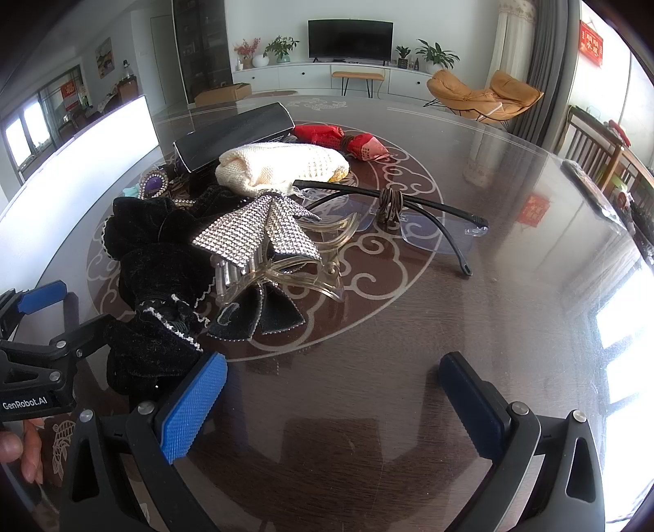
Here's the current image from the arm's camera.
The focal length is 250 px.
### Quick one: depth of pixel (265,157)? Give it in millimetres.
approx. 159 mm

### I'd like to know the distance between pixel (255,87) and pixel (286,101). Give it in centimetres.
approx. 257.5 cm

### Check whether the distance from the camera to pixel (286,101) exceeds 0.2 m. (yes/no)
yes

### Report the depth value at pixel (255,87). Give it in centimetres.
approx. 209.1 cm

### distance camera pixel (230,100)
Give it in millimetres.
approx. 1974 mm

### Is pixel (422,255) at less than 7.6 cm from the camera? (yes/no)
no

